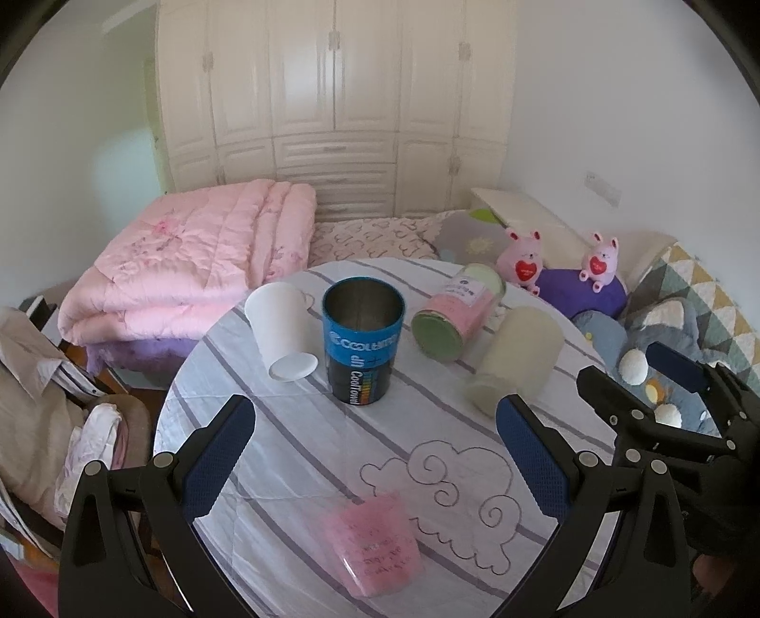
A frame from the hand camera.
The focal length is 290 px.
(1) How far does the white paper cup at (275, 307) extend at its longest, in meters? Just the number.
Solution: 0.105
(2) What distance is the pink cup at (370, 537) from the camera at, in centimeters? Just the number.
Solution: 14.0
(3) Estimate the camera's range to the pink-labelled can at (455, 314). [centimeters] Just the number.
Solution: 28.4
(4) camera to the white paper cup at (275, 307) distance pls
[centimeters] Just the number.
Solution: 28.4
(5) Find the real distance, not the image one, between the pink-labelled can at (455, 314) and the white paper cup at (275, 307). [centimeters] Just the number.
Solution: 18.0
